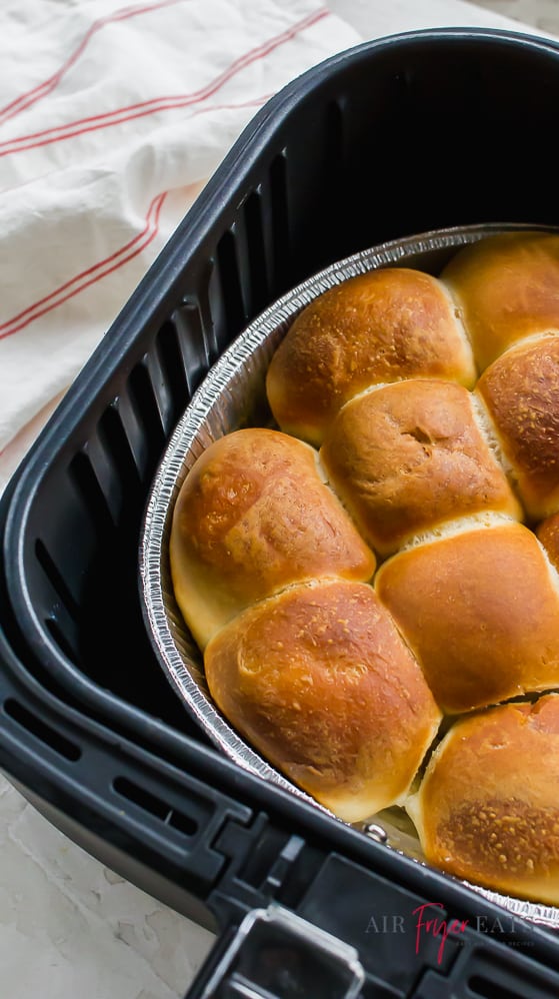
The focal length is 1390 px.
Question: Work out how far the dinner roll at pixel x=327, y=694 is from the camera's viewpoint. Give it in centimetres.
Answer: 36.2 centimeters

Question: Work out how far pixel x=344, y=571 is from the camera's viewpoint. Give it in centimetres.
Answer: 38.0 centimeters

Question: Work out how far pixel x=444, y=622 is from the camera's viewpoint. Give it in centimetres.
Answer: 36.8 centimeters

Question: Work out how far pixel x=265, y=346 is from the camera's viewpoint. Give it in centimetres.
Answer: 43.1 centimeters

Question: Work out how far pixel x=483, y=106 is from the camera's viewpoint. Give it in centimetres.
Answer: 44.6 centimeters

